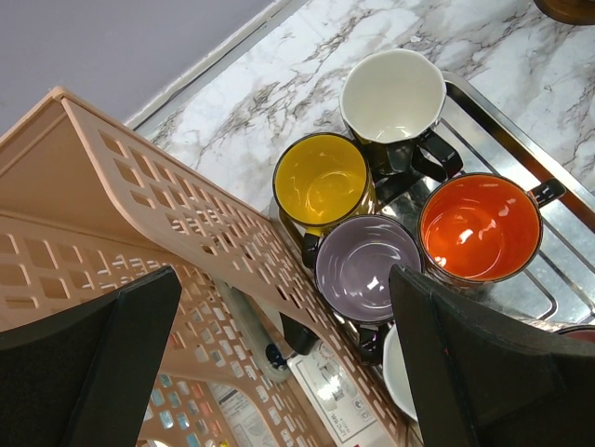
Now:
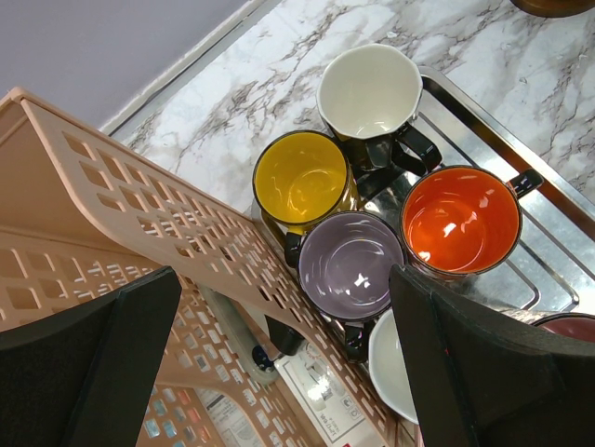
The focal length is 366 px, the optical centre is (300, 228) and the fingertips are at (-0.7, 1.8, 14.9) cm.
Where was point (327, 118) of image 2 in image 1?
[349, 122]
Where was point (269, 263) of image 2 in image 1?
[285, 262]
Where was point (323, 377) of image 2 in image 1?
[335, 378]
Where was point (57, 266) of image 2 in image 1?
[84, 258]
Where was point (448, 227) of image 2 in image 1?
[465, 234]
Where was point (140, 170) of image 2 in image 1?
[167, 168]
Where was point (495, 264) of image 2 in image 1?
[512, 272]
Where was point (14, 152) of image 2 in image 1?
[52, 147]
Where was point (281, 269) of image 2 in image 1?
[297, 269]
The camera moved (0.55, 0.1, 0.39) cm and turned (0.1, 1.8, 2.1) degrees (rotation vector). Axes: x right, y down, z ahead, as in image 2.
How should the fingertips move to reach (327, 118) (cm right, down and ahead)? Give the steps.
Same point in image 1: (349, 122)
Lens distortion: small
With the camera's turn undone = (349, 122) rotated by (-0.1, -1.8, -2.1) degrees = (333, 122)
Parallax in x = 333 - 327 = 6 px, too small to triangulate
Estimated depth ~ 29.5 cm
Right of the camera = (x - centre x) * depth / focal length = (327 - 300) * 29.5 / 366 = 2.2 cm
Down from the camera = (y - centre y) * depth / focal length = (118 - 228) * 29.5 / 366 = -8.9 cm
Offset = (right, down, depth) - fingertips = (2.2, -8.9, 29.5) - (-0.7, 1.8, 14.9) = (2.9, -10.7, 14.6) cm
Would closing now pinch that exact spot? no
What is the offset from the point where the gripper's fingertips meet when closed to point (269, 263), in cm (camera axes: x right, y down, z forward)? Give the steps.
Same point in image 1: (285, 262)
Lens distortion: small
With the camera's turn undone = (285, 262) rotated by (-0.1, -1.8, -2.1) degrees = (275, 263)
Parallax in x = 275 - 269 = 6 px, too small to triangulate
Estimated depth ~ 33.9 cm
Right of the camera = (x - centre x) * depth / focal length = (269 - 300) * 33.9 / 366 = -2.9 cm
Down from the camera = (y - centre y) * depth / focal length = (263 - 228) * 33.9 / 366 = 3.2 cm
Offset = (right, down, depth) - fingertips = (-2.9, 3.2, 33.9) - (-0.7, 1.8, 14.9) = (-2.2, 1.4, 19.0) cm
Would closing now pinch that exact spot? no
